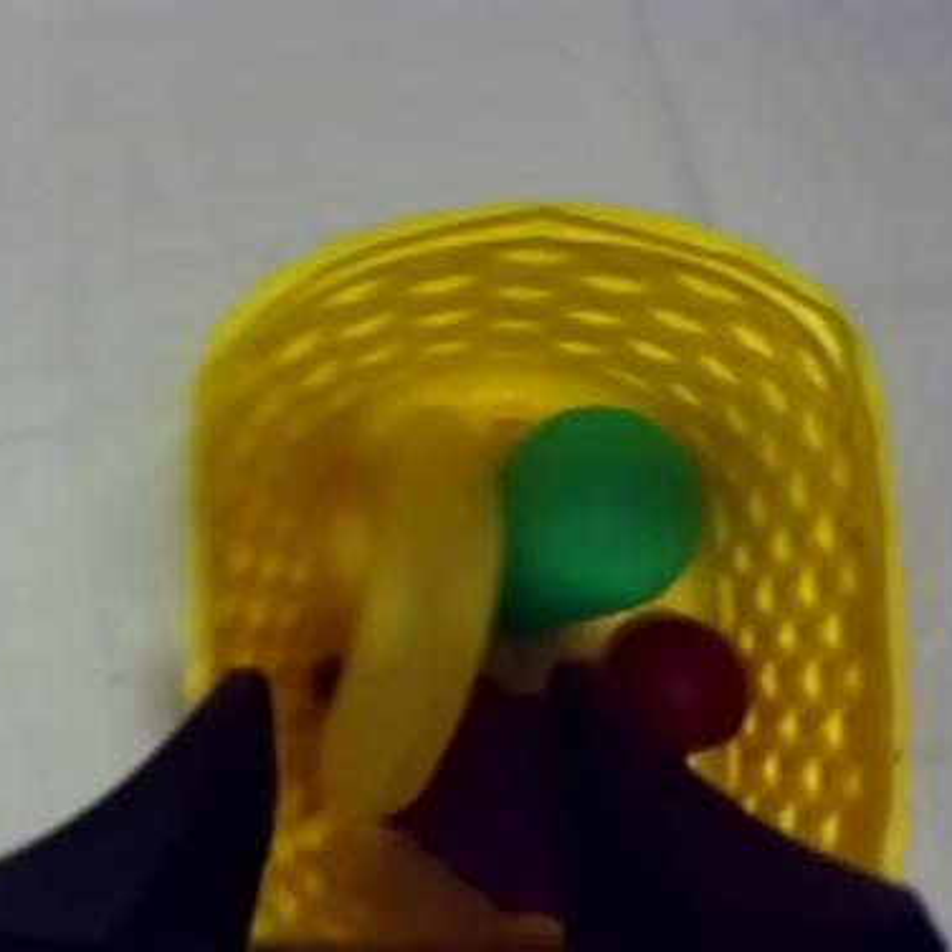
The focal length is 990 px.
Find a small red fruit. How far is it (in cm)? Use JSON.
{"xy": [679, 682], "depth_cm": 27.8}
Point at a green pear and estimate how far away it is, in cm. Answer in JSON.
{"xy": [593, 515], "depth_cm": 27.0}
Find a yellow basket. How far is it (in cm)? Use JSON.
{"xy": [811, 457], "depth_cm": 26.1}
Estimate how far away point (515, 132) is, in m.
0.353
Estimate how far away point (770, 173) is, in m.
0.354
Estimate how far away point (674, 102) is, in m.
0.358
